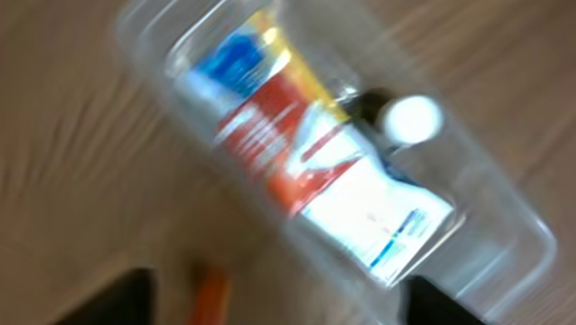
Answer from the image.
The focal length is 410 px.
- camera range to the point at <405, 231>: 13 in.
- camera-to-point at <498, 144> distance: 15 in.
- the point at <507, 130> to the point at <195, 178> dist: 11 in.
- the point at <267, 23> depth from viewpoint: 12 in.
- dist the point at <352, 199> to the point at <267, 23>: 6 in.
